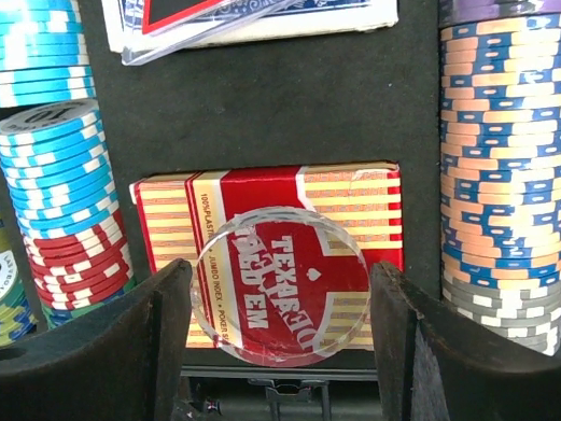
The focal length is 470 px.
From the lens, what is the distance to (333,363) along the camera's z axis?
178 millimetres

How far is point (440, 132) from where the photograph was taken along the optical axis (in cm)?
14.2

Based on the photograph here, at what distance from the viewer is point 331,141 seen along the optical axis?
151 mm

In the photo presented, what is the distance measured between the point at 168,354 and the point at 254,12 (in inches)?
3.87

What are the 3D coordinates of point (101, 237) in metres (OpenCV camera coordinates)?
(-0.064, 0.010, 0.172)

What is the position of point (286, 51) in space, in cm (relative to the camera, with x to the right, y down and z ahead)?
(0.2, -4.9, 14.5)

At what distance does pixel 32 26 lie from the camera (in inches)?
5.85

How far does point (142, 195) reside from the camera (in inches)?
6.39

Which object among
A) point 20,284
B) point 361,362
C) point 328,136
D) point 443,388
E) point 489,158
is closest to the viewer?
point 443,388

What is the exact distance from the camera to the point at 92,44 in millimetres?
157

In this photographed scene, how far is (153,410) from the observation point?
0.361 feet

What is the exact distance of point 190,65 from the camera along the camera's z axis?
6.00 inches

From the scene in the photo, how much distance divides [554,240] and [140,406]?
120 mm

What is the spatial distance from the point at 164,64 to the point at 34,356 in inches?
4.20

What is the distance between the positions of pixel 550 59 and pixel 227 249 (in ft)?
0.358

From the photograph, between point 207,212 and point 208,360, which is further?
point 208,360

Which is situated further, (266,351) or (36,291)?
(36,291)

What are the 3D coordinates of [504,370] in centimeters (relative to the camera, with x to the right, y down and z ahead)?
(2.7, 1.9, 5.4)

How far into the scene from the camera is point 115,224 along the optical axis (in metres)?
0.175

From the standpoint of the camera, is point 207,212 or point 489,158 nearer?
point 489,158

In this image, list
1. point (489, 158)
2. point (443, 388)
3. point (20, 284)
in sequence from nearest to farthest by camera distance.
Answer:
point (443, 388) < point (489, 158) < point (20, 284)

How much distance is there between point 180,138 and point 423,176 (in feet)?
0.270

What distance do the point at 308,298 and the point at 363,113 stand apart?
2.50 inches
